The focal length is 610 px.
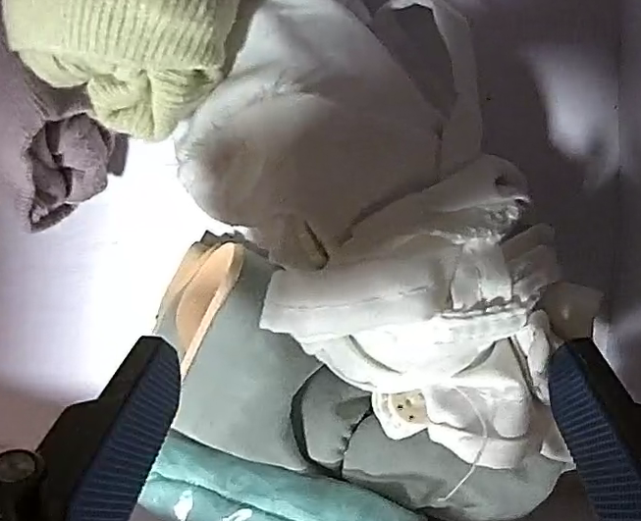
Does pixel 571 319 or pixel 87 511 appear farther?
pixel 571 319

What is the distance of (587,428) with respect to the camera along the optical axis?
3.62 inches

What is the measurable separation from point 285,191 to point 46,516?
8.2 cm

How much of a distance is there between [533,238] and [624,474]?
0.061 metres

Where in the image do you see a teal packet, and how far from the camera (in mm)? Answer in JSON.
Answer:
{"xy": [279, 517], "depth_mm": 167}

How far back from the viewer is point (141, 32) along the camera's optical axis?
115mm

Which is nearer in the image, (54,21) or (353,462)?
(54,21)

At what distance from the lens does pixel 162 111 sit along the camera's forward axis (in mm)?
132

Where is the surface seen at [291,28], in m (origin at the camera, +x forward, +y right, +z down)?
(0.132, -0.007, -0.053)

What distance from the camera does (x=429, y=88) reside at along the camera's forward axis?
0.460 feet

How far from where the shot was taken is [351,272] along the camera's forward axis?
122 mm

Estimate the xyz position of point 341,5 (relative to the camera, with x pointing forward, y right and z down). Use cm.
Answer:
(13.7, 0.4, -6.1)

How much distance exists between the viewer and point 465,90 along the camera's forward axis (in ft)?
0.453

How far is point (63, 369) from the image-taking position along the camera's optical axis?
0.224m

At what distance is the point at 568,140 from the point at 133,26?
119 mm

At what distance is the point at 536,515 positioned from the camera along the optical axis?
0.178 m

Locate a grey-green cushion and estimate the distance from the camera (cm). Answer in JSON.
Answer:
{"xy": [249, 379], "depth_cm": 16.2}

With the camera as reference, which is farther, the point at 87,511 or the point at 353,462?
the point at 353,462

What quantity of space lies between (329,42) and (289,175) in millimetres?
33

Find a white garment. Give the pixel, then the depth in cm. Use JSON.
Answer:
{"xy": [367, 172], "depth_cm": 12.9}
